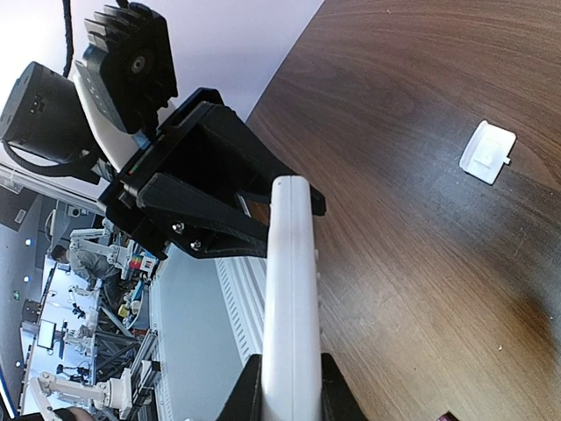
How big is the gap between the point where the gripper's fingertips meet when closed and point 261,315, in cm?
31.3

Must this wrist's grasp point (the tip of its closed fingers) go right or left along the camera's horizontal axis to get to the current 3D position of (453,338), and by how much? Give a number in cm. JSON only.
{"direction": "right", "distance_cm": 12.7}

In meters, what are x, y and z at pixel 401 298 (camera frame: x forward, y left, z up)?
(0.238, -0.101, -0.078)

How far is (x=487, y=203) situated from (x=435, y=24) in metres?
0.25

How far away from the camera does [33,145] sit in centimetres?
13.4

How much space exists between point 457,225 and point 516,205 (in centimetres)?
5.4

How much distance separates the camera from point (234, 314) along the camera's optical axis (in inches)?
17.43

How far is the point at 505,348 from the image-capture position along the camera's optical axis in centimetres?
15.2

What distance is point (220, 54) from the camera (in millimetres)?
610

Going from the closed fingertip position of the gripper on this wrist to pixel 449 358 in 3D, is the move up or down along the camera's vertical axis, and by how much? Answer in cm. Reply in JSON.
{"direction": "down", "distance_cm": 5.9}

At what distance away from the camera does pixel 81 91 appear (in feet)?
0.31

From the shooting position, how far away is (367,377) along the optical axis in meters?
0.23

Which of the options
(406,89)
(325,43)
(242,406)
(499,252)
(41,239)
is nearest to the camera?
(242,406)

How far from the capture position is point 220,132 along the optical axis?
148 millimetres

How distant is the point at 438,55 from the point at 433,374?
1.051 feet

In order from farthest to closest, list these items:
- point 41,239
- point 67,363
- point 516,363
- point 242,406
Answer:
point 41,239 → point 67,363 → point 516,363 → point 242,406

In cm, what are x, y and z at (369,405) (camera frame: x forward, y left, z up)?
(21.9, -7.6, -17.7)

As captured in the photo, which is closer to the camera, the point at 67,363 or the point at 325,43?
the point at 325,43

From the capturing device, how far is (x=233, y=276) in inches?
19.04

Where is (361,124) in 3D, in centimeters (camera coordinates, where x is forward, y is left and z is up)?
(35.3, -9.6, 10.5)

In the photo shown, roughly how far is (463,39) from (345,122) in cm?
18.7

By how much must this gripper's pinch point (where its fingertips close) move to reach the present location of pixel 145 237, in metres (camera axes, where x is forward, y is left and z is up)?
(0.073, 0.085, 0.037)

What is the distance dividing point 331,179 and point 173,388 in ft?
1.86

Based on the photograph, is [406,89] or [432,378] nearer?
[432,378]

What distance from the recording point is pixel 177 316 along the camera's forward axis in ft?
2.12

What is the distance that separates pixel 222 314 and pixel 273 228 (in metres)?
0.42

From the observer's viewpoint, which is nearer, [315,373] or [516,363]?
[315,373]
